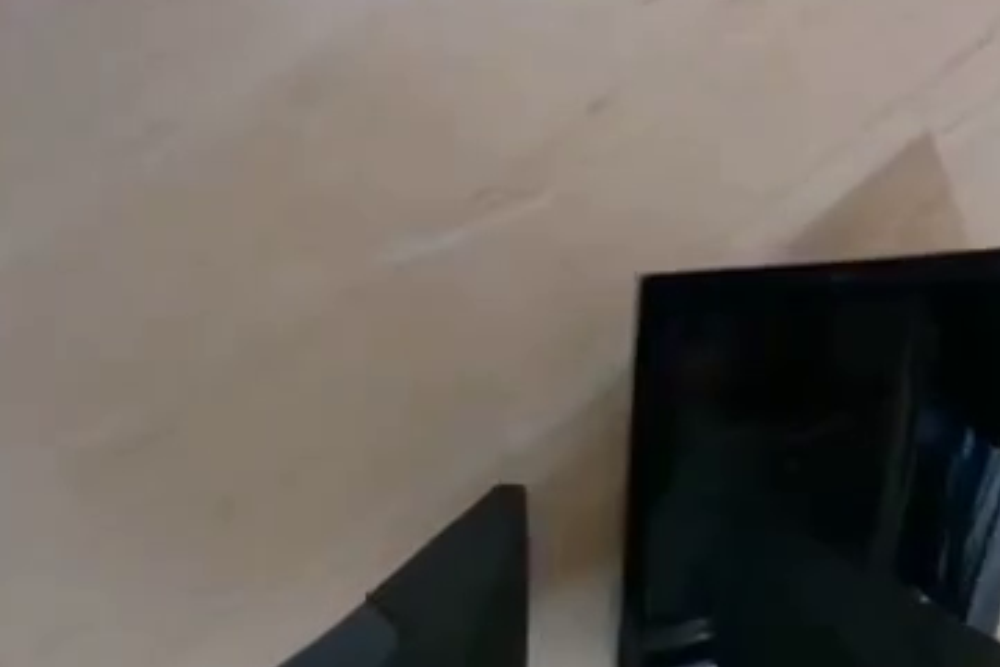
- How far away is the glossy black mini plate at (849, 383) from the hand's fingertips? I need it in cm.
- 3.7 cm.
